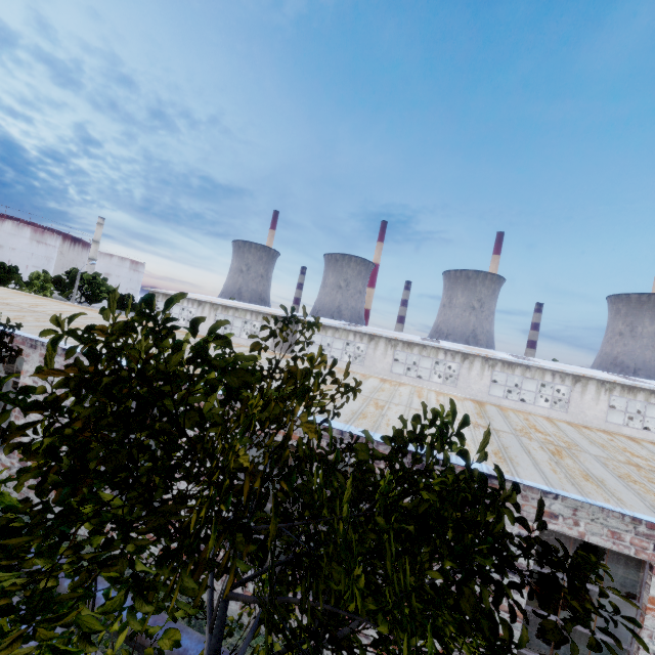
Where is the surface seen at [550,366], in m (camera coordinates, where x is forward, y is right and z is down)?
(25.16, 17.10, 3.03)

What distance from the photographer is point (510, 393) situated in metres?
40.5

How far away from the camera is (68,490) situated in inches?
74.5

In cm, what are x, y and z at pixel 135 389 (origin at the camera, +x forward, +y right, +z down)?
(209, -122, 39)

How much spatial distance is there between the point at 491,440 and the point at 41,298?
23.3 meters

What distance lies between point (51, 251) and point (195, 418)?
325 ft

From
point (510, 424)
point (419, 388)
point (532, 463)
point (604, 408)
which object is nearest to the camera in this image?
point (532, 463)

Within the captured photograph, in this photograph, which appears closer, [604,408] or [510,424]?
[510,424]

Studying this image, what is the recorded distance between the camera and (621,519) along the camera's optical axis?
5.78 m

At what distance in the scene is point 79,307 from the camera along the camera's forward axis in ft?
57.9

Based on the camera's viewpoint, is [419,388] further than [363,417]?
Yes

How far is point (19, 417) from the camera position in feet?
33.9

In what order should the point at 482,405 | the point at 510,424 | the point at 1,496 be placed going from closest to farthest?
1. the point at 1,496
2. the point at 510,424
3. the point at 482,405

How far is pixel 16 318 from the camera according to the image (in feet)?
40.7

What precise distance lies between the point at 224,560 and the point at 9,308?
60.5 ft

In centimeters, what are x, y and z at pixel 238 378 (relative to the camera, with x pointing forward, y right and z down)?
(210, -57, 33)

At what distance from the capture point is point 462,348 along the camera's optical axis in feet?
93.4

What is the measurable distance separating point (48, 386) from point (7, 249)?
8585 centimetres

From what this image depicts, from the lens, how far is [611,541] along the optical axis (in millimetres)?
5789

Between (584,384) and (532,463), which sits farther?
(584,384)

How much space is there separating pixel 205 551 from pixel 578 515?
7103mm

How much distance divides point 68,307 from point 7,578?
20.0 metres

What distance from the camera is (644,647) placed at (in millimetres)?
2102
